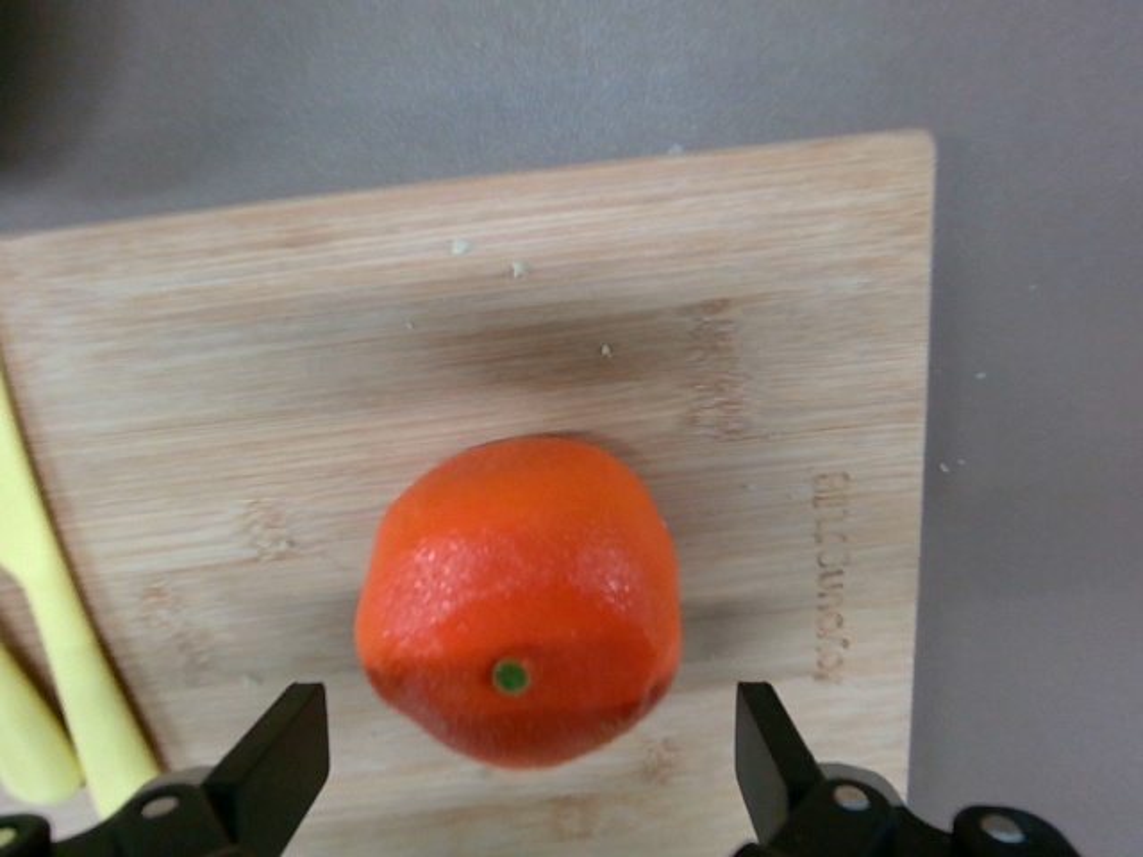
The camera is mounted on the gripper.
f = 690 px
The orange: how wide?
68 mm wide.

In terms of distance to the camera, which is greater: the orange or the cutting board?
The cutting board is deeper.

Tell me how far it is between the cutting board at column 236, row 375 and the orange at column 522, row 625.
Roughly 98 mm in a straight line.

